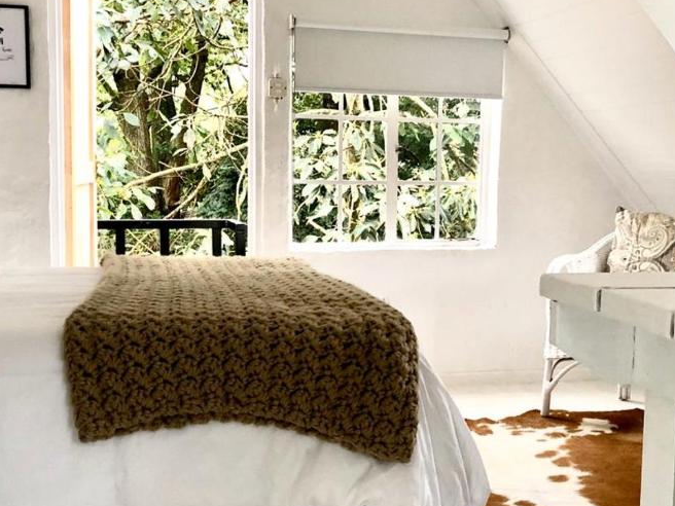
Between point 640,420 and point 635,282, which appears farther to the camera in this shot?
point 640,420

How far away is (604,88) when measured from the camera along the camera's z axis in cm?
404

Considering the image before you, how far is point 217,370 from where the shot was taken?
184 cm

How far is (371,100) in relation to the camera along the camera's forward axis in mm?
5945

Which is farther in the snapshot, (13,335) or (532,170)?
(532,170)

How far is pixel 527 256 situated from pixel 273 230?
1.34 m

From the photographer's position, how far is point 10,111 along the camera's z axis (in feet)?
13.0

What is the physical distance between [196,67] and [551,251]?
11.2ft

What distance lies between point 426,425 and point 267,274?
0.87 m

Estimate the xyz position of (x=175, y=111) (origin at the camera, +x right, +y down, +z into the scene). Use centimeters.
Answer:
(-124, -108, 684)

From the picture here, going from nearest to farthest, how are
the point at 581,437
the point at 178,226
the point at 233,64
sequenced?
1. the point at 581,437
2. the point at 178,226
3. the point at 233,64

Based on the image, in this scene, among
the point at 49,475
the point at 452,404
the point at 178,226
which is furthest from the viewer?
the point at 178,226

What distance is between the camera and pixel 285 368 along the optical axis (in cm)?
187

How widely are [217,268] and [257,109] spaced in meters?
1.50

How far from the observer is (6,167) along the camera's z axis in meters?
3.97

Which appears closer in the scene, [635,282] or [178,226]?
[635,282]

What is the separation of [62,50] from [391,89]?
4.98ft

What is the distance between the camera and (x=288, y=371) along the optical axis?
187 cm

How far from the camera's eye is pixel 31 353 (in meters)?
1.82

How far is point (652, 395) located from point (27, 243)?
3300mm

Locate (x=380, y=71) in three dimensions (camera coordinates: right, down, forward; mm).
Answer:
(206, -869, 4243)

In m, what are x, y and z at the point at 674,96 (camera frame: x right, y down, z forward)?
(1.39, -0.65, 3.61)

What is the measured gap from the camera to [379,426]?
1.89 meters
